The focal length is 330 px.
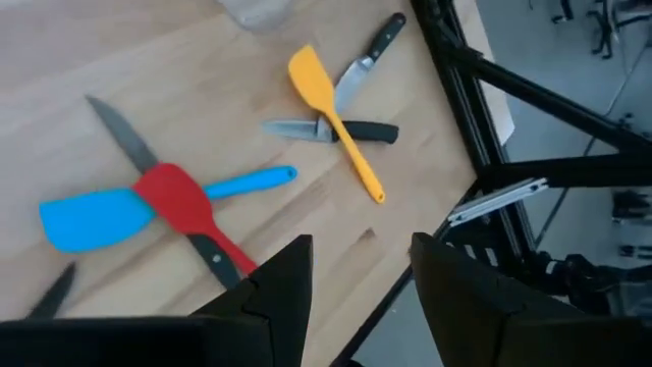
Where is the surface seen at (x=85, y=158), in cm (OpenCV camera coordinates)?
(-18.2, -2.1, 24.4)

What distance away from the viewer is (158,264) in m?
0.272

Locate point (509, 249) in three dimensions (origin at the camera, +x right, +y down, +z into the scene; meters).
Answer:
(0.336, 0.115, 0.609)

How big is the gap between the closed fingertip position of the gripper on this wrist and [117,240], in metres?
0.218

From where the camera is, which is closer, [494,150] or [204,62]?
[204,62]

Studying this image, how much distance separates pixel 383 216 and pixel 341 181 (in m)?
0.082

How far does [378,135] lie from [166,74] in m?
0.240

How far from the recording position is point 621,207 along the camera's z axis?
12.661ft

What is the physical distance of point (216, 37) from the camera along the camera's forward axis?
0.303 meters

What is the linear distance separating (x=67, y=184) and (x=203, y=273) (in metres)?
0.124

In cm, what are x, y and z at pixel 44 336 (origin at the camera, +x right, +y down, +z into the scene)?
(-3.1, 1.6, 3.6)

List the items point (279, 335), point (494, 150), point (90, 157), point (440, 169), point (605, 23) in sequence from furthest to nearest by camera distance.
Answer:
point (605, 23), point (494, 150), point (440, 169), point (90, 157), point (279, 335)

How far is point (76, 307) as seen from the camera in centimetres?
23.9

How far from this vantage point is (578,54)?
311.0 centimetres

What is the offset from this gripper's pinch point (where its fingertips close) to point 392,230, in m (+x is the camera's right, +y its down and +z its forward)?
(0.075, 0.039, 0.331)

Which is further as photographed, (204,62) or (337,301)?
(337,301)

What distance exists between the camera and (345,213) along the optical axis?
392 millimetres

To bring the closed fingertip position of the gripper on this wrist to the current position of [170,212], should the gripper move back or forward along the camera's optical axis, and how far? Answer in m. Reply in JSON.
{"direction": "forward", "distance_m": 0.151}

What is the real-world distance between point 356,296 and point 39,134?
0.337m

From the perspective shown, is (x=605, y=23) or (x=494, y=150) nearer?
(x=494, y=150)

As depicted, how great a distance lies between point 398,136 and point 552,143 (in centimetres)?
279.1

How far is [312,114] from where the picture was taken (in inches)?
14.39

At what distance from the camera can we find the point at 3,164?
0.218 metres

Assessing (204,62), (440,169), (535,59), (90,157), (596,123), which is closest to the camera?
(90,157)

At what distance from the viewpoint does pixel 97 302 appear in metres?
0.247

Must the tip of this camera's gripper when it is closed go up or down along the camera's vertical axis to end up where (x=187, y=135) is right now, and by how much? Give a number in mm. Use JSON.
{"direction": "up", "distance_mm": 64}

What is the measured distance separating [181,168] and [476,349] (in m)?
0.268
